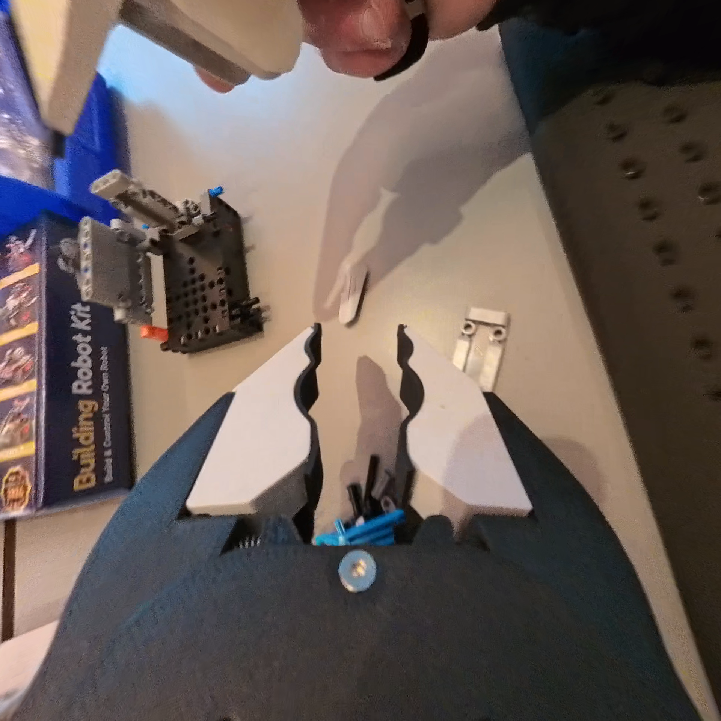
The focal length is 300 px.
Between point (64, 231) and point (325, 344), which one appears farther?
point (64, 231)

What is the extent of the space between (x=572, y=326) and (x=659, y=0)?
0.135m

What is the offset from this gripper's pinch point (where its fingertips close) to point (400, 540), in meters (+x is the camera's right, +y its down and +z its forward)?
(0.023, 0.119, 0.021)

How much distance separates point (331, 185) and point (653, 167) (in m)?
0.180

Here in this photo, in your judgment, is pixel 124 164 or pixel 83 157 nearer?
pixel 83 157

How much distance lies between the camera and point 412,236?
0.642 feet

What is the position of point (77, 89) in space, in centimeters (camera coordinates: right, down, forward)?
(-7.5, -7.2, 8.0)

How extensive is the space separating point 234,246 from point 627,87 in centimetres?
24.4

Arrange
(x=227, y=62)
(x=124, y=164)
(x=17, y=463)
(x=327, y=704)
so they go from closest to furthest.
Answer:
(x=327, y=704)
(x=227, y=62)
(x=17, y=463)
(x=124, y=164)

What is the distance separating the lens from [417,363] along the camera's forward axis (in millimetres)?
105

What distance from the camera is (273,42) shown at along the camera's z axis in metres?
0.097

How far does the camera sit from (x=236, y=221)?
0.783 ft

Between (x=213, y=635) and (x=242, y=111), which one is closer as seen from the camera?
(x=213, y=635)

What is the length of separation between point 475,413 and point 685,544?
12.9 centimetres

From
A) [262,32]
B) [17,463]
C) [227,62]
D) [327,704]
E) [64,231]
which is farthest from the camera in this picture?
[64,231]

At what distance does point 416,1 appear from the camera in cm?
12.5

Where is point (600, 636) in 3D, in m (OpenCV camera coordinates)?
(0.034, 0.039, 0.043)

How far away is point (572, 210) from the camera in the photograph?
156 millimetres

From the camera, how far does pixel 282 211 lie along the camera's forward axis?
23.2 cm

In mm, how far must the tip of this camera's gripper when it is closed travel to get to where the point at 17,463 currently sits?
251

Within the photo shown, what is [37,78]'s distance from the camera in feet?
0.254

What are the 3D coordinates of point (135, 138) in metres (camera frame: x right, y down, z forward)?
(-0.224, -0.221, 0.301)

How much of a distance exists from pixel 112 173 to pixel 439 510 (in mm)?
237

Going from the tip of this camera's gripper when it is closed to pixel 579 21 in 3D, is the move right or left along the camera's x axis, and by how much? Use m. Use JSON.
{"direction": "right", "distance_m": 0.098}

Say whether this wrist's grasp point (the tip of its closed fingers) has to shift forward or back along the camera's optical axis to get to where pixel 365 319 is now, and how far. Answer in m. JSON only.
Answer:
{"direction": "forward", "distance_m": 0.048}

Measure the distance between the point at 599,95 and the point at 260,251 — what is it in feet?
0.718

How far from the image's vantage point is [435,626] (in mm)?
43
